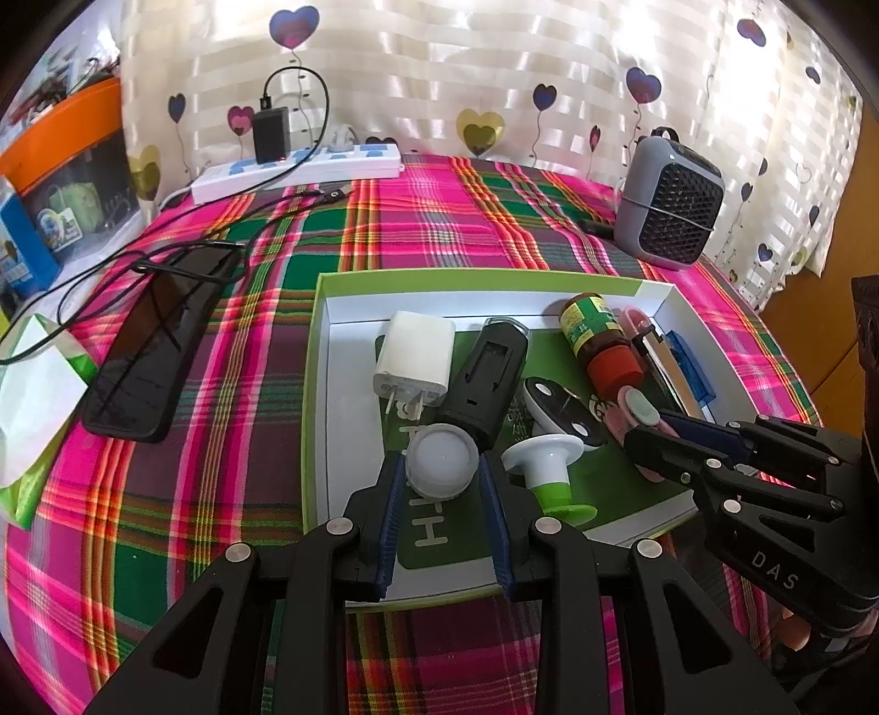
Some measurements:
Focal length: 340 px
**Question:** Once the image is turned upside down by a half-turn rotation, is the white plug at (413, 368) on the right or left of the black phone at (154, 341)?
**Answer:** left

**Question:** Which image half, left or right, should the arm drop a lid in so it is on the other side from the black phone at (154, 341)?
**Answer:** right

